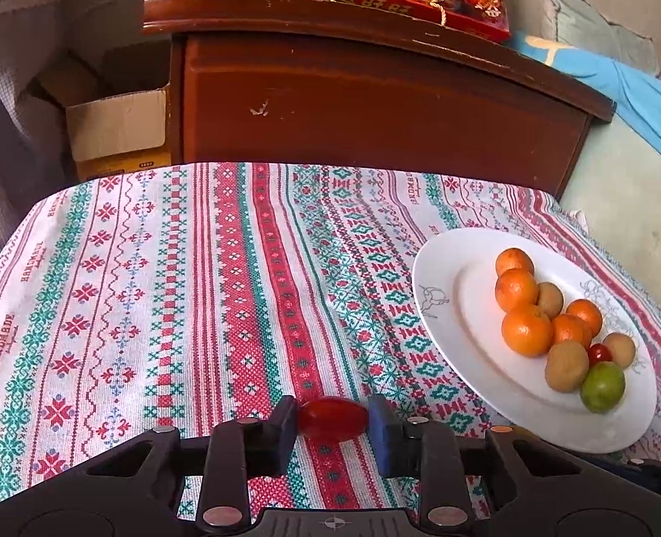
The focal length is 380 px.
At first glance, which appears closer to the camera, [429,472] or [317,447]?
[429,472]

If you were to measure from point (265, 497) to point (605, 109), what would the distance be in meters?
0.50

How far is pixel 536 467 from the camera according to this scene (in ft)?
0.24

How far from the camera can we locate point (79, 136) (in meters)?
0.36

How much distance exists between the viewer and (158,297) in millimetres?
209

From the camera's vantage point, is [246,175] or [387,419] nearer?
[387,419]

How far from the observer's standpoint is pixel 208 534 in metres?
0.05

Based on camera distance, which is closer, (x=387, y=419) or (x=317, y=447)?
(x=387, y=419)

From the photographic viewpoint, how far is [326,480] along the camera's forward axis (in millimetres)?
141

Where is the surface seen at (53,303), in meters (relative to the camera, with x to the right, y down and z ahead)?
(-0.169, 0.016, 0.189)

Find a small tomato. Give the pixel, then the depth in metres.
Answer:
[333,418], 0.150 metres

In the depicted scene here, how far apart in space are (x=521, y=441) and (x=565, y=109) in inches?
16.11

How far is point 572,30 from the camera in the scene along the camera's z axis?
0.48 m

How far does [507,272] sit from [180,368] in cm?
20.5

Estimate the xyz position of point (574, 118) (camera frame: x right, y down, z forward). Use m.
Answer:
(0.281, -0.185, 0.358)

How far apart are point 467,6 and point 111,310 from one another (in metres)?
0.55

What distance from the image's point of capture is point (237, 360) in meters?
0.18

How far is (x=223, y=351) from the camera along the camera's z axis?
7.22 inches
